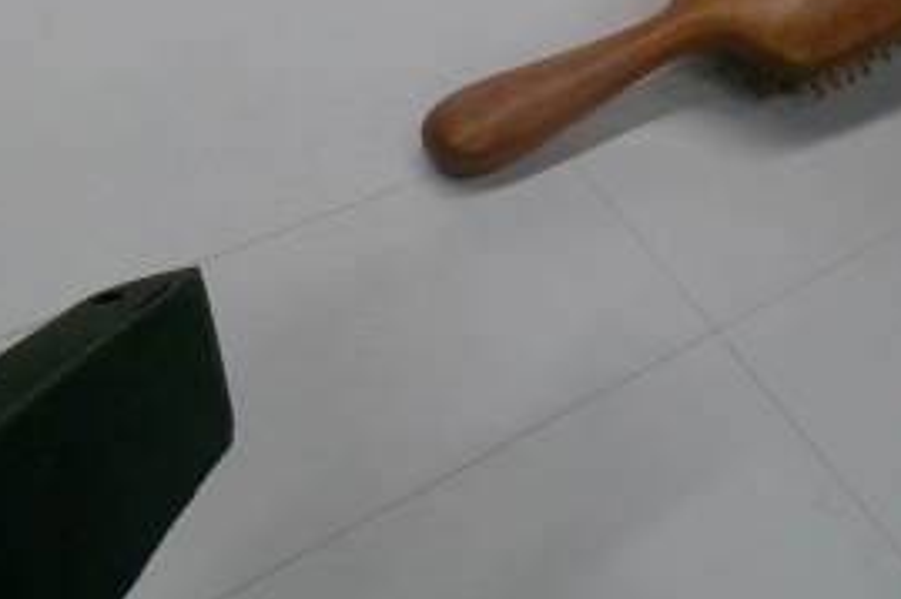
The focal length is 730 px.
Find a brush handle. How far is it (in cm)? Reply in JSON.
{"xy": [507, 112], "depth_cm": 23.1}
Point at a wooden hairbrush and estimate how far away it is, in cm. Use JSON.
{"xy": [802, 18], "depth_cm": 24.3}
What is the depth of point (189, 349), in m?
0.083
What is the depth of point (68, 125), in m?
0.232
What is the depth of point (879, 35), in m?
0.246
